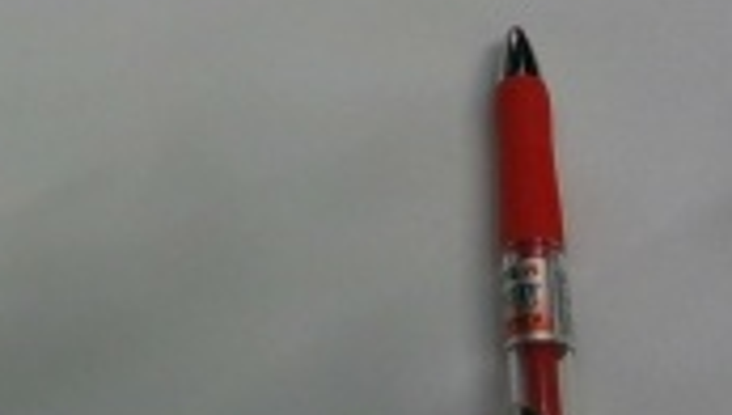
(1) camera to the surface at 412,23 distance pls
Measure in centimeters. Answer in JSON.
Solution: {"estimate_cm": 21.0}
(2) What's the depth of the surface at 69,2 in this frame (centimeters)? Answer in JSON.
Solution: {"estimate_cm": 20.4}
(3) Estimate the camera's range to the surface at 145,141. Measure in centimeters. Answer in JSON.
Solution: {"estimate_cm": 18.7}
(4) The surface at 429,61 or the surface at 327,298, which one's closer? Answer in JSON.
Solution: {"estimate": "surface at 327,298"}
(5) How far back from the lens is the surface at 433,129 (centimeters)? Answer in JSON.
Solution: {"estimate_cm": 19.6}
